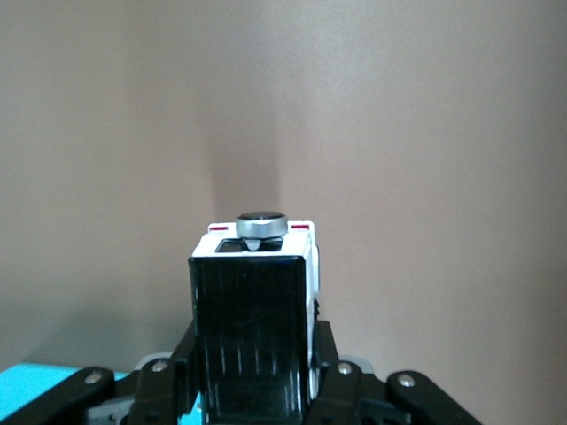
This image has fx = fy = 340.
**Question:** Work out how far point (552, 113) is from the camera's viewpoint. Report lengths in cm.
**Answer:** About 24.9 centimetres

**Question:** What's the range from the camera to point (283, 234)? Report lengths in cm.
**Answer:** About 13.5 centimetres

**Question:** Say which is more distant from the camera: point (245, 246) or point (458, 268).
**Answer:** Point (458, 268)

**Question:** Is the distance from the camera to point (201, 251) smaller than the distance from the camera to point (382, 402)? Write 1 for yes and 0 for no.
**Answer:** 0

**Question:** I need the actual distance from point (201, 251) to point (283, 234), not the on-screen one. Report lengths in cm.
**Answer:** About 3.2 centimetres

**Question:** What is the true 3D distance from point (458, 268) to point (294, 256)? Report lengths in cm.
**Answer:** About 19.5 centimetres

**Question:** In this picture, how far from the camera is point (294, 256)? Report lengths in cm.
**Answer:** About 12.0 centimetres

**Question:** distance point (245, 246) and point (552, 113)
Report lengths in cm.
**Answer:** About 25.6 centimetres

